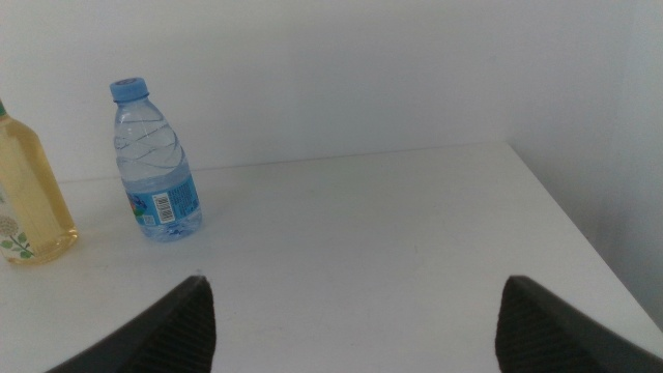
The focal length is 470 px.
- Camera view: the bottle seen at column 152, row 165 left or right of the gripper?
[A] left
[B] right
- A
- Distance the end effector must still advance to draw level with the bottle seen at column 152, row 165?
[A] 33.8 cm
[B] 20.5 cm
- A
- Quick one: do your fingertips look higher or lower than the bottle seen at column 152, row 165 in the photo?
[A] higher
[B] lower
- B
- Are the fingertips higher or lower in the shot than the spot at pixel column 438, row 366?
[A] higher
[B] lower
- A
